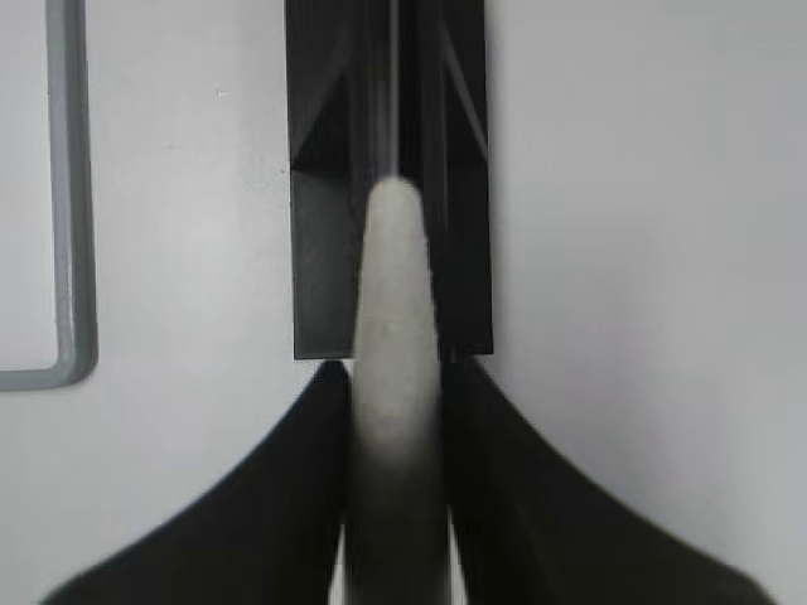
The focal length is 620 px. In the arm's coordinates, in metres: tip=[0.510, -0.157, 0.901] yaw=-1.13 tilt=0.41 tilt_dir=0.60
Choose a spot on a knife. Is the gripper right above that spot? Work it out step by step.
Knife: at (394, 316)
Going straight down, the gripper lands at: (399, 408)
Error right in the picture ≈ 0.000 m
Error up in the picture ≈ 0.019 m
Picture right, in the arm's axes = (cos(yaw), sin(yaw)) = (cos(-1.13), sin(-1.13)) = (0.427, -0.904)
Picture up, in the arm's axes = (-sin(yaw), cos(yaw)) = (0.904, 0.427)
Move = error right · picture right + error up · picture up = 0.000 · (0.427, -0.904) + 0.019 · (0.904, 0.427) = (0.017, 0.008) m
New position = tip + move = (0.510, -0.157) + (0.017, 0.008) = (0.527, -0.149) m
Distance to move = √(0.017² + 0.008²) = 0.019 m
Lined up (within 0.02 m)? 0.019 < 0.02, so yes
